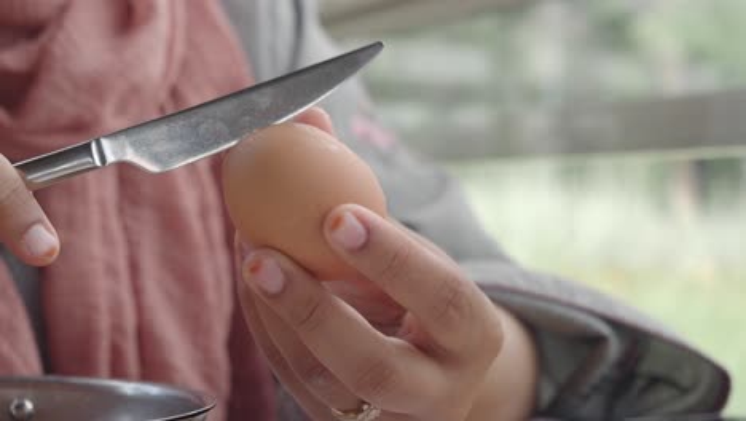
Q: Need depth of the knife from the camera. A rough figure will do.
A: 52 centimeters
